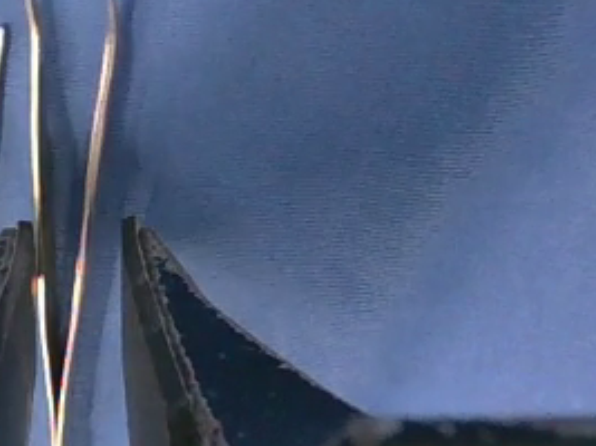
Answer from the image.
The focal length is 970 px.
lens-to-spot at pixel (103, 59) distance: 135mm.
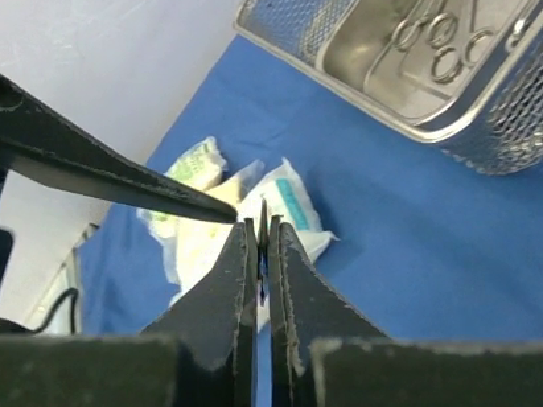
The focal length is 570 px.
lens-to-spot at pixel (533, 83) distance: 259mm.
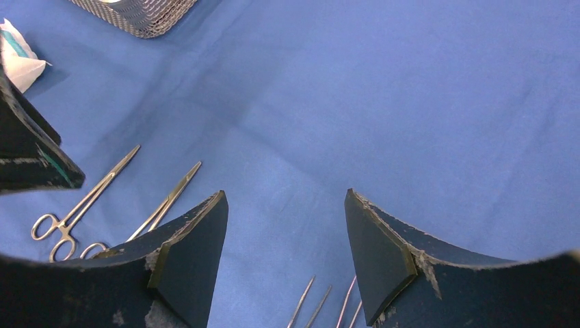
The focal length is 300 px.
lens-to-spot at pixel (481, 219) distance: 232mm.
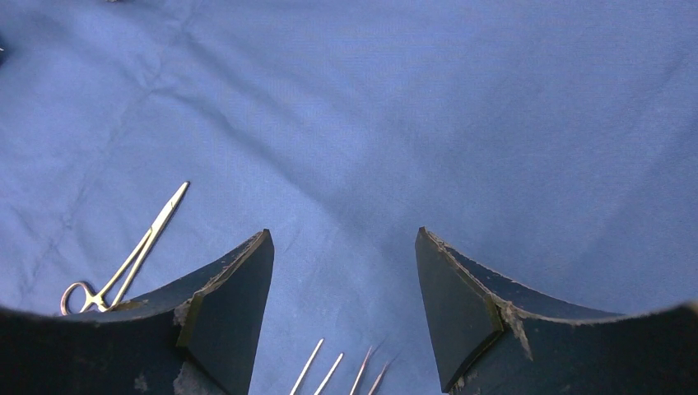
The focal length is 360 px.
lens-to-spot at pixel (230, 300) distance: 94mm.
